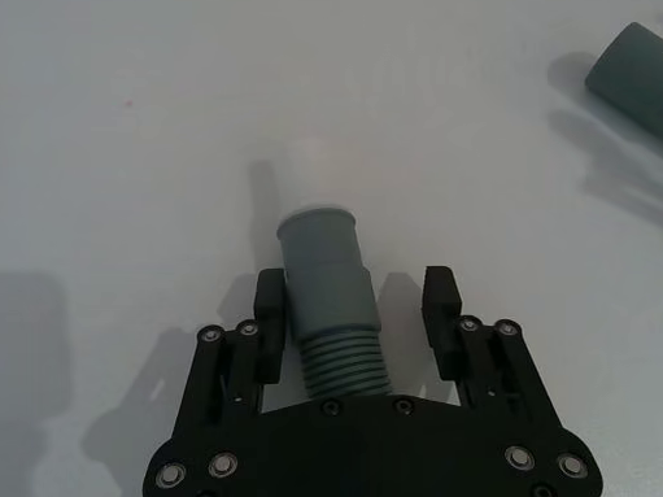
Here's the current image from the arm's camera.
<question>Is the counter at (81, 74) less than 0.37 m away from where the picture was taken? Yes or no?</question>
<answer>Yes.</answer>
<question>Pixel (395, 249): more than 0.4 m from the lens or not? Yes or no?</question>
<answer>No.</answer>
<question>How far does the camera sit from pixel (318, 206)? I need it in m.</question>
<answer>Approximately 0.167 m.</answer>
